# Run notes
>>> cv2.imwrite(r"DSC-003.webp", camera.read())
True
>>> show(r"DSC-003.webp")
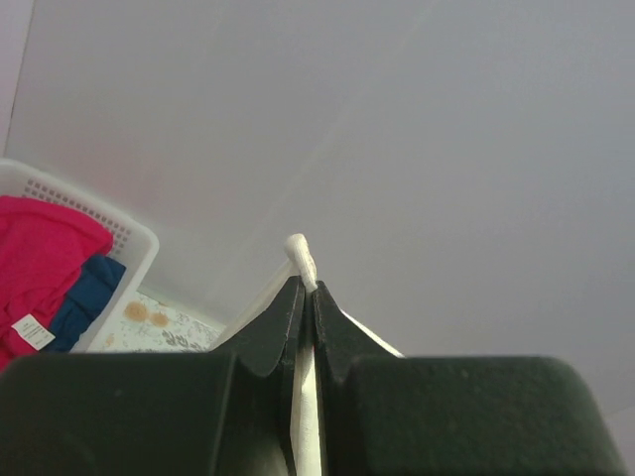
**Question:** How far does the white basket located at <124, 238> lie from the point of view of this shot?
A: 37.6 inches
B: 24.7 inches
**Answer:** B: 24.7 inches

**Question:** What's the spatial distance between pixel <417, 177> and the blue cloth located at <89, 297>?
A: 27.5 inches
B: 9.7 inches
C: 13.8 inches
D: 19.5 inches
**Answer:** D: 19.5 inches

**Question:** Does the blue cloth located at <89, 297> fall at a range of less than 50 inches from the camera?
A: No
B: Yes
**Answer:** B: Yes

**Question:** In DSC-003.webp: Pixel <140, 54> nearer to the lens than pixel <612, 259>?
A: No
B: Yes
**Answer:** B: Yes

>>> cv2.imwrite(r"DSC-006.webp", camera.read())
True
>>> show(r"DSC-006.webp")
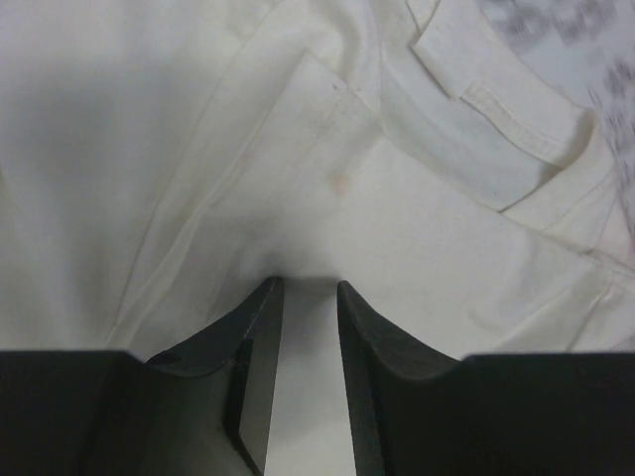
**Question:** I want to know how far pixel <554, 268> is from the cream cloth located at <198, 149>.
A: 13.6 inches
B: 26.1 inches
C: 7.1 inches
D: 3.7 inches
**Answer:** C: 7.1 inches

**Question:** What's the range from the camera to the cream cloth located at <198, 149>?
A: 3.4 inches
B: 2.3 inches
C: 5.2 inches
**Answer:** C: 5.2 inches

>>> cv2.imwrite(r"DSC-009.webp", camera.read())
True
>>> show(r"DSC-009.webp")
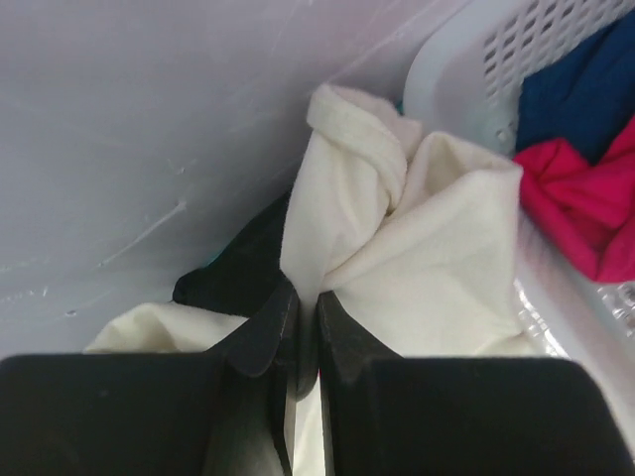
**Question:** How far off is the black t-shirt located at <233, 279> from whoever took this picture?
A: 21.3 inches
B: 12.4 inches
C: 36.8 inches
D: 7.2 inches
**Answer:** B: 12.4 inches

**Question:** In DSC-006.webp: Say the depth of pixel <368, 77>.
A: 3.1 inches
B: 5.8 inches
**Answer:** B: 5.8 inches

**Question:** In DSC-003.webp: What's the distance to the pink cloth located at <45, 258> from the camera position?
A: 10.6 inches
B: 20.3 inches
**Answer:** B: 20.3 inches

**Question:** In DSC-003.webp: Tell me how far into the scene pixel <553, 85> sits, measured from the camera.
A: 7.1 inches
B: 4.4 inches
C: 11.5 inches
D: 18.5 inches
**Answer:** D: 18.5 inches

